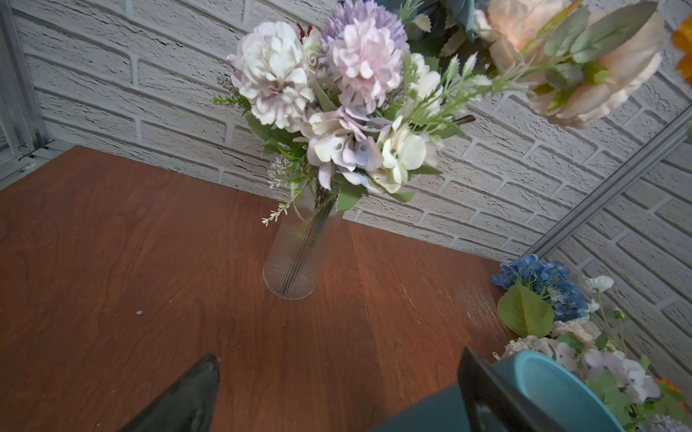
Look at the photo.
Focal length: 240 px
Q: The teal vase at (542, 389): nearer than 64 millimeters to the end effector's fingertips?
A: no
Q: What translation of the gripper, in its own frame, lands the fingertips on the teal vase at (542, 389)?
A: right 131 millimeters, then down 72 millimeters, then forward 32 millimeters
